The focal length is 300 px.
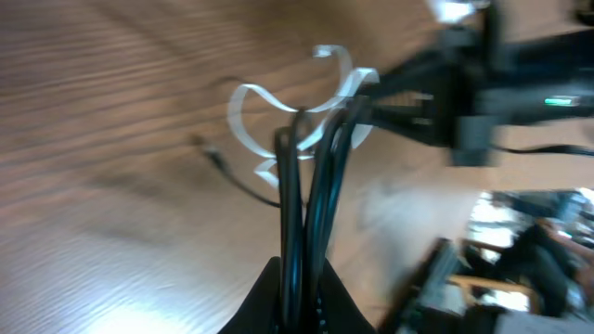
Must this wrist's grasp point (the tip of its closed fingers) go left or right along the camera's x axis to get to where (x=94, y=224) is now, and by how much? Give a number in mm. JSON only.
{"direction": "left", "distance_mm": 167}

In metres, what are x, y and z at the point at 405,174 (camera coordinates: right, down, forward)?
(0.200, 0.014, 0.567)

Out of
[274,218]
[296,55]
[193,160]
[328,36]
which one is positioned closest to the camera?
[193,160]

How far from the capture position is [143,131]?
0.275m

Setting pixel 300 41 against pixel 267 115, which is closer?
pixel 267 115

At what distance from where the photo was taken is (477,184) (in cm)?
80.8

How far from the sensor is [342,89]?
0.466 meters

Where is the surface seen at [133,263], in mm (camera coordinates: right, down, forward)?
(-145, 84, 261)

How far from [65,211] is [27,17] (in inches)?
5.93

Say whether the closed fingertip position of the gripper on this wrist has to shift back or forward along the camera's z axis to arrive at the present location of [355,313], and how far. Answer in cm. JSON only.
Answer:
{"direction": "back", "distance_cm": 3.4}

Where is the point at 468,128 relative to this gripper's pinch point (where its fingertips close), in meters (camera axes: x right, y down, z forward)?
(0.109, -0.059, 0.097)

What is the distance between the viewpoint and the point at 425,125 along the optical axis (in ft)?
0.743

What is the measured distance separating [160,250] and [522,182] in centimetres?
92.4

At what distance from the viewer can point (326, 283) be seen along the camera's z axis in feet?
0.242

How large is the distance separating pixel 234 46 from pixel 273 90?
0.068 m

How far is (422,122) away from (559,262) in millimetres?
1963

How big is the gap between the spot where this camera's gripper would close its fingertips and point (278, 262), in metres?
0.012

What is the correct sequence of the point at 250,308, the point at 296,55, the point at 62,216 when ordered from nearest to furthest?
the point at 250,308 < the point at 62,216 < the point at 296,55

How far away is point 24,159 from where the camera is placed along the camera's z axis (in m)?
0.220

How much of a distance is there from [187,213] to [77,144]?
110 mm

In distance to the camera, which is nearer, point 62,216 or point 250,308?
point 250,308

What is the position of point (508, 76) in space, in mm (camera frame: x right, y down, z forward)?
(131, -57, 187)

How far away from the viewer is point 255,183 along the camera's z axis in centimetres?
35.0

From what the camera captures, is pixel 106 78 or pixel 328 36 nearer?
pixel 106 78

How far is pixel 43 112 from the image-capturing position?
0.751 ft

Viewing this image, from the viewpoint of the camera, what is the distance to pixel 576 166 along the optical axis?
0.727 m

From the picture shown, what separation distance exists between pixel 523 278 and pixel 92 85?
2.151m
